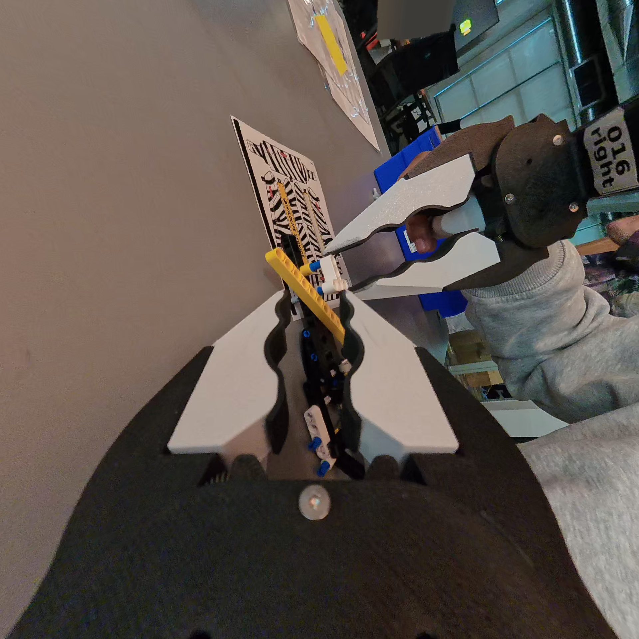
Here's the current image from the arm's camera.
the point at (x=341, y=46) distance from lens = 19.1 inches
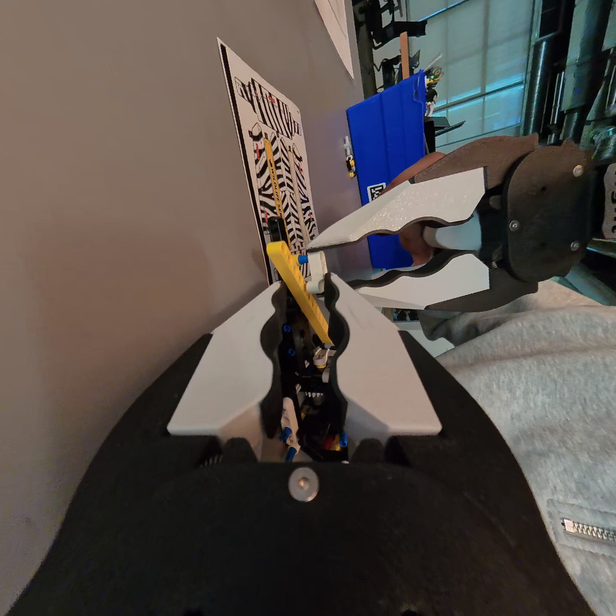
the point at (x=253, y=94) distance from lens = 6.4 inches
